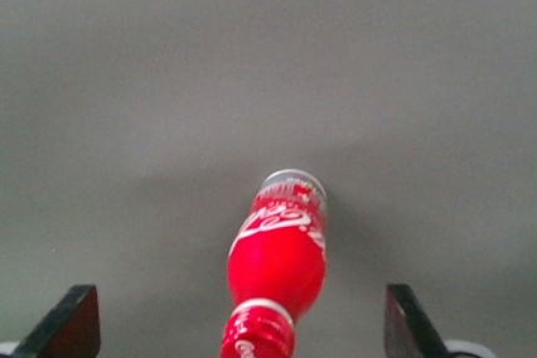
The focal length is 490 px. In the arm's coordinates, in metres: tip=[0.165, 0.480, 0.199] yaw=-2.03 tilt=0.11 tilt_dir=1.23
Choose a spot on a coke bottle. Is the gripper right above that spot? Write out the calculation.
Coke bottle: pixel (275, 277)
Where the gripper would land: (284, 159)
Offset right in the image: about 0.007 m
Offset up in the image: about -0.020 m
Image right, in the arm's axes = (cos(yaw), sin(yaw)) = (cos(-2.03), sin(-2.03)) = (-0.443, -0.896)
Image up, in the arm's axes = (-sin(yaw), cos(yaw)) = (0.896, -0.443)
Move = offset right * image right + offset up * image up = 0.007 * (-0.443, -0.896) + (-0.020) * (0.896, -0.443) = (-0.021, 0.003) m
New position = tip + move = (0.165, 0.480) + (-0.021, 0.003) = (0.144, 0.483) m
Distance to move = sqrt((-0.021)^2 + 0.003^2) = 0.021 m
Lined up (within 0.02 m)? 0.021 >= 0.02, so no
